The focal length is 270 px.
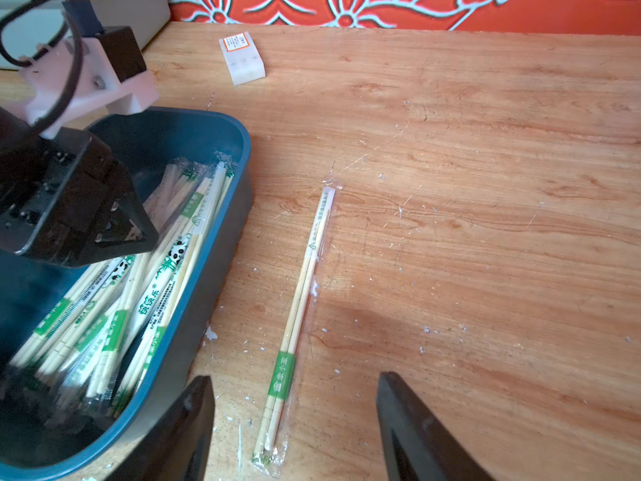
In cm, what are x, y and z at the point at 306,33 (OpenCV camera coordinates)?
(-2.5, -31.5, 43.3)

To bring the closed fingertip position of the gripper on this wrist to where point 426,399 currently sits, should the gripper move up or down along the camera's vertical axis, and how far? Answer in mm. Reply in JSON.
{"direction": "down", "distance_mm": 48}

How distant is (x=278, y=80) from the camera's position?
370 millimetres

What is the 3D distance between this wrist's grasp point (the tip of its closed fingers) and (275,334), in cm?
11.3

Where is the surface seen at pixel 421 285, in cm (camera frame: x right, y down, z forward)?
(7.9, 3.3, 22.4)

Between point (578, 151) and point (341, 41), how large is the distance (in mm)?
330

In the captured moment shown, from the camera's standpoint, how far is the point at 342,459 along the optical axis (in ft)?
0.556

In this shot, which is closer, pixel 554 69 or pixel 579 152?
pixel 579 152

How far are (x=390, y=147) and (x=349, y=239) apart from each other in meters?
0.121

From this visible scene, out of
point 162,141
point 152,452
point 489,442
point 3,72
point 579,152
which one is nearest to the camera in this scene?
point 152,452

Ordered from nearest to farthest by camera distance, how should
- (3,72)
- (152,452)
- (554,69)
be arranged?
1. (152,452)
2. (554,69)
3. (3,72)

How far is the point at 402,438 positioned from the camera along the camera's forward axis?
8.2cm

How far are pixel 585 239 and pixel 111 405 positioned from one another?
1.256 ft

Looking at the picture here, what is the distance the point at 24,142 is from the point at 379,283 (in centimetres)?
24.0

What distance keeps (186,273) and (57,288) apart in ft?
0.372

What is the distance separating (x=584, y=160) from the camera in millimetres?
289

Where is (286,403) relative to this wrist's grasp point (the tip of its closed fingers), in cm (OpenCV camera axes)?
(-1.5, 5.4, 8.6)

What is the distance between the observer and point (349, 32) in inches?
16.96

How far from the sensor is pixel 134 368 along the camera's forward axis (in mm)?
183

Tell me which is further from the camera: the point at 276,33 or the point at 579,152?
the point at 276,33

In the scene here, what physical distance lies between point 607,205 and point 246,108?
1.247 feet

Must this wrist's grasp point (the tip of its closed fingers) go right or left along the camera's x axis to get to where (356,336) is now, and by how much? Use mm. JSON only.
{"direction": "right", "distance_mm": 34}

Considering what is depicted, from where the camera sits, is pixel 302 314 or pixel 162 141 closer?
pixel 302 314

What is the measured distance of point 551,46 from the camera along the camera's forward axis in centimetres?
39.3

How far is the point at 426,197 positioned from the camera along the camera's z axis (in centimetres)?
26.8

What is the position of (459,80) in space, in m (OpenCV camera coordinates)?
(0.176, -0.191, 0.359)

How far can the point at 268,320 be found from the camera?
20.9 centimetres
